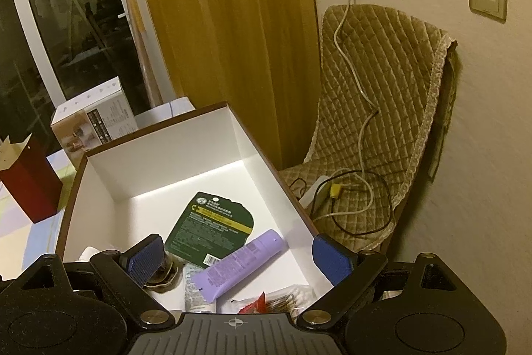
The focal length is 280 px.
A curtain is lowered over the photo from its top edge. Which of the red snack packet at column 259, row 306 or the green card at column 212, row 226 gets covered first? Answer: The green card.
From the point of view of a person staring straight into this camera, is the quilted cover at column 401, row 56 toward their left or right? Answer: Left.
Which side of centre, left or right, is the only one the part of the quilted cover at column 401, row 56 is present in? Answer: Right.
